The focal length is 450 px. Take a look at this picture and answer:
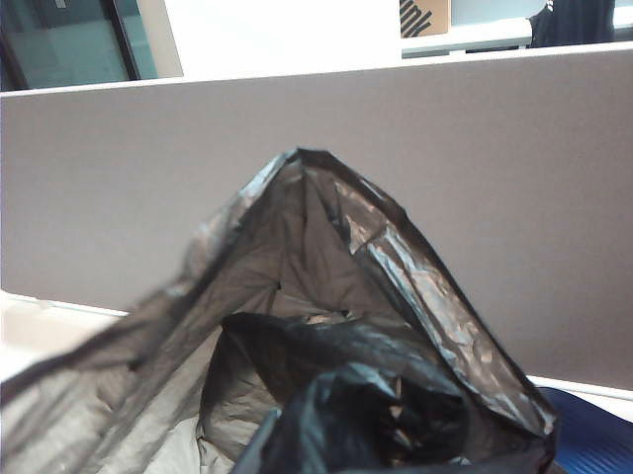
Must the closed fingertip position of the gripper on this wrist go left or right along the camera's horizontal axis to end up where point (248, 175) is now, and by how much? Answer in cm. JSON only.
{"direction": "left", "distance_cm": 6.8}

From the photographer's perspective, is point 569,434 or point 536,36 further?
point 536,36

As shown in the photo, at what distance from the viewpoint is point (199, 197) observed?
51.4 centimetres

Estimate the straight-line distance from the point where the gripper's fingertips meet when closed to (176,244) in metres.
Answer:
0.502

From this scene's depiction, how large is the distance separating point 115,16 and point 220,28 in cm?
244.2

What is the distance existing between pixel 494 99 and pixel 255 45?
67.25 inches

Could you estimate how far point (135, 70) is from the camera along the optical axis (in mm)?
3845

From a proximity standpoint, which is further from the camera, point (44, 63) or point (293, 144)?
point (44, 63)

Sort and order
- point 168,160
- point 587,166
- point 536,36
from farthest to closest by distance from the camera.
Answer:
point 536,36
point 168,160
point 587,166

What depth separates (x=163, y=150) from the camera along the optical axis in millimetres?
495

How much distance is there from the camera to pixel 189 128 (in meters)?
0.469

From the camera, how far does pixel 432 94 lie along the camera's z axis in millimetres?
369

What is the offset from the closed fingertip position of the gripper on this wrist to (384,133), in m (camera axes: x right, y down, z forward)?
(0.064, -0.128, 0.304)

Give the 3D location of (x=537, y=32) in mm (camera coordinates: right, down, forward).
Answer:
(1113, -1054, 2336)

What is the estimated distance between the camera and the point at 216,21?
5.801 feet

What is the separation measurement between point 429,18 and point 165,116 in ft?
11.238

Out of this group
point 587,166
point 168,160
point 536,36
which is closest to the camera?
point 587,166

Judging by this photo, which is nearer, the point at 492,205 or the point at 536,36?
the point at 492,205

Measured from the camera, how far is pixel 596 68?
0.323 metres

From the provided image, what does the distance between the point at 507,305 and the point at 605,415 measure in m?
0.122

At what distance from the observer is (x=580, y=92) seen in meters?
0.334

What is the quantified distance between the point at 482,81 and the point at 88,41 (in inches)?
151.98

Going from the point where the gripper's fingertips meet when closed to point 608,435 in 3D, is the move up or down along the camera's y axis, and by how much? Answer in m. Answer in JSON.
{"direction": "down", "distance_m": 0.134}

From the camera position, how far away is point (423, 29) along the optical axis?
3.440 meters

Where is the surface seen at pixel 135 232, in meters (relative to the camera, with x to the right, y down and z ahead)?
(-0.241, -0.004, 0.582)

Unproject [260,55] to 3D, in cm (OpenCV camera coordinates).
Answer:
(-25.8, -75.5, 189.2)

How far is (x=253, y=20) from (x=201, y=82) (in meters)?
1.577
